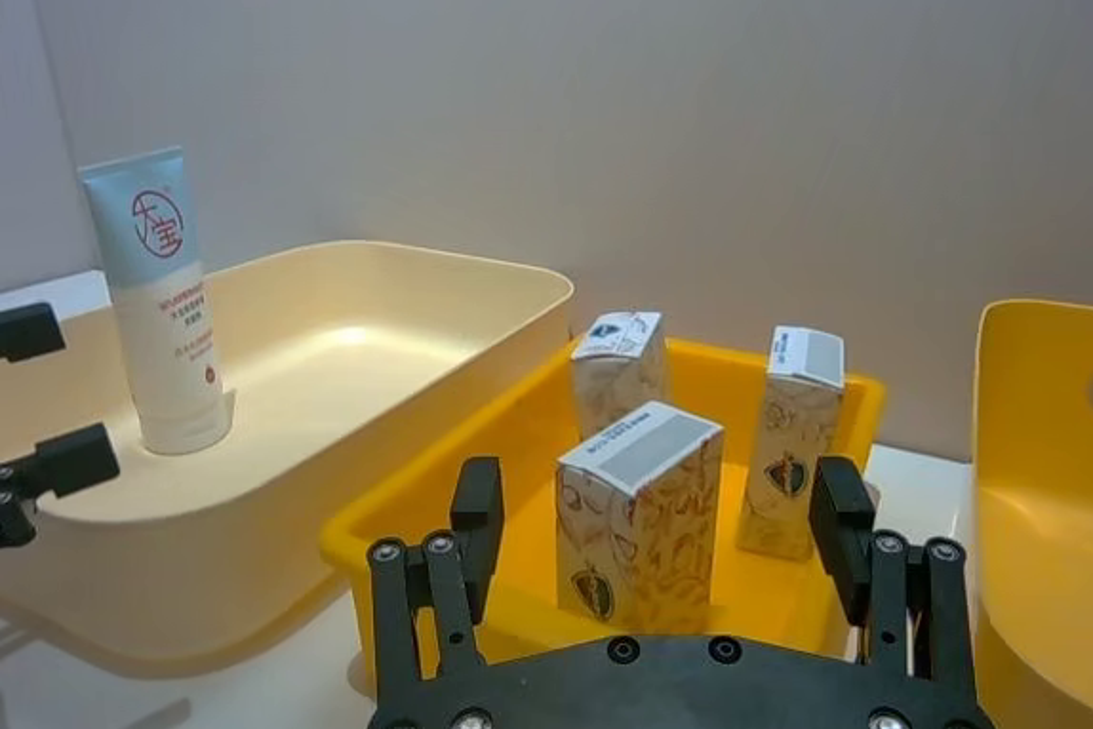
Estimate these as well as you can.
Tell me the distance between the small yellow bin at x=768, y=598 and the tube at x=141, y=206. -> They're about 15.2in apart.
Which object has the greater depth, the small yellow bin at x=768, y=598 or the tube? -> The tube, it's more distant.
What would the tube measure tip to tip? -> It comes to about 6.9in.
